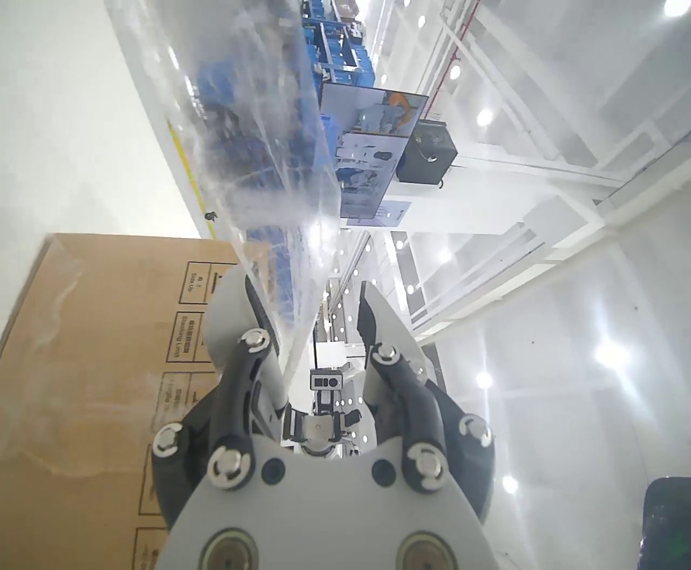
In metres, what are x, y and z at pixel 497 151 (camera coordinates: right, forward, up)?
(2.411, 3.600, 1.995)

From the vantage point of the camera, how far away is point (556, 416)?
11.600 ft

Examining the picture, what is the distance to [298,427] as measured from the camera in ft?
1.440

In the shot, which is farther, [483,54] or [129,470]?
[483,54]

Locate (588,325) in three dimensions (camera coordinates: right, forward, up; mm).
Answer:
(3653, 3450, -508)

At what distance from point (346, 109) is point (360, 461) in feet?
7.652

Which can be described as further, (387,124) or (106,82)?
(387,124)

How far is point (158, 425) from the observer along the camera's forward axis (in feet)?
0.445

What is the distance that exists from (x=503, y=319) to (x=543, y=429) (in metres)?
1.762

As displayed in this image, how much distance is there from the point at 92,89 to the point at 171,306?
218 mm

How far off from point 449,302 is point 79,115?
5264 millimetres

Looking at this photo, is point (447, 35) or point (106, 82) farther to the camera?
point (447, 35)

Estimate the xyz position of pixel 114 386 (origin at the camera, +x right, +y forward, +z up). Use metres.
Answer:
(-0.121, 0.139, -0.055)

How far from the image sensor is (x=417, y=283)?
563.3cm

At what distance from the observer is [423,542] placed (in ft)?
0.152

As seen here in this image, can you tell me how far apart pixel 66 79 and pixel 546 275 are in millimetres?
5424

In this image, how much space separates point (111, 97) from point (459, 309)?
5.008 m

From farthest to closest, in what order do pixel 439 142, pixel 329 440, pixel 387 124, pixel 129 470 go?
pixel 439 142
pixel 387 124
pixel 329 440
pixel 129 470

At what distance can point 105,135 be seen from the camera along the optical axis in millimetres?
228

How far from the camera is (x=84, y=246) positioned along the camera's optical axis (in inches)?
6.75

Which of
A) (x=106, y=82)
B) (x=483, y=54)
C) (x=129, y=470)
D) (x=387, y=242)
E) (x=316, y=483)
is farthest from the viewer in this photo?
(x=387, y=242)

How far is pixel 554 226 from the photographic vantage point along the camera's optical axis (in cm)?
365.5

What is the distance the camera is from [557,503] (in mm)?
3197
